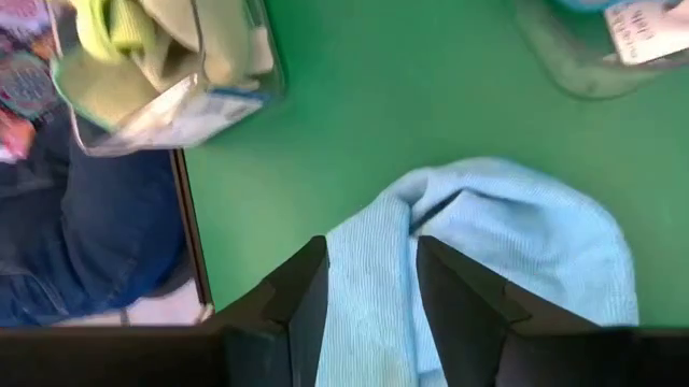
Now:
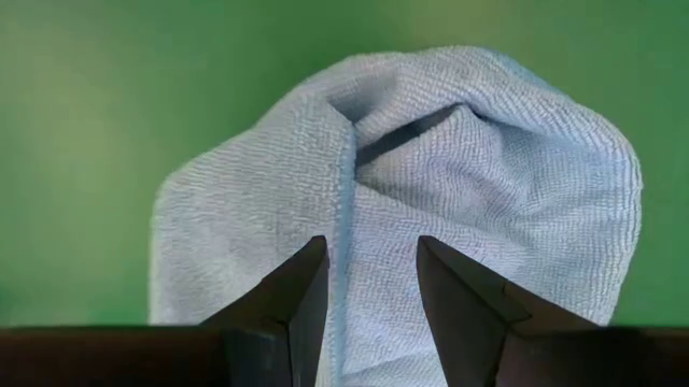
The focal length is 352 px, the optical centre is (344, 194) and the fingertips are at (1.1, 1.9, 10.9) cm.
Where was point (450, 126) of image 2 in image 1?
[459, 201]
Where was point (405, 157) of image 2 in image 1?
[437, 221]
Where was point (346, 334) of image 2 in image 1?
[416, 340]
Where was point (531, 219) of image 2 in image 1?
[552, 264]
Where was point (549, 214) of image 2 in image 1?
[563, 259]
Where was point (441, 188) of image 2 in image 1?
[465, 240]
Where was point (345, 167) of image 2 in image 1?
[402, 229]
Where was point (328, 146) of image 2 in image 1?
[394, 219]
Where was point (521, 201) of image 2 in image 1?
[537, 251]
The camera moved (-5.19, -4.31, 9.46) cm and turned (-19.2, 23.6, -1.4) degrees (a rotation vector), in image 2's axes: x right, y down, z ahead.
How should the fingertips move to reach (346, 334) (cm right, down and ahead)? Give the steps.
In image 1: (416, 340)
Lens distortion: small
With the camera's turn undone = (416, 340) rotated by (19.2, -23.6, 1.4) degrees = (266, 213)
Parallax in y = 213 - 334 = -121 px
Pixels from centre = 213 - 194 = 19 px
Depth = (focal length · move down - pixels from centre · move ahead) / parallax = (352 · (-4.31) - 19 · 9.46) / (-121) = (-1517.12 - 179.74) / (-121) = -1696.86 / (-121) = 14.0 cm
Right of the camera = (x - centre x) · depth / focal length = (346 - 344) · 14.0 / 352 = 0.1 cm
Down from the camera = (y - centre y) · depth / focal length = (334 - 194) · 14.0 / 352 = 5.6 cm
From the fingertips = (right, down, depth) - fingertips = (0.1, 5.6, 14.0) - (1.1, 1.9, 10.9) = (-1.0, 3.7, 3.1) cm
Is that point where the fingertips would close? no
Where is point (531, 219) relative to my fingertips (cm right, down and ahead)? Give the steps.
In image 1: (552, 264)
Lens distortion: small
With the camera's turn undone = (552, 264) rotated by (19.2, -23.6, 1.4) degrees = (385, 145)
Parallax in x = 385 - 531 = -146 px
Pixels from centre = 385 - 344 = 41 px
Depth = (focal length · move right - pixels from centre · move ahead) / parallax = (352 · (-5.19) - 41 · 9.46) / (-146) = (-1826.88 - 387.86) / (-146) = -2214.74 / (-146) = 15.2 cm
Right of the camera = (x - centre x) · depth / focal length = (531 - 344) · 15.2 / 352 = 8.1 cm
Down from the camera = (y - centre y) · depth / focal length = (219 - 194) · 15.2 / 352 = 1.1 cm
From the fingertips = (right, down, depth) - fingertips = (8.1, 1.1, 15.2) - (1.1, 1.9, 10.9) = (7.0, -0.8, 4.3) cm
Is that point where the fingertips would close? no
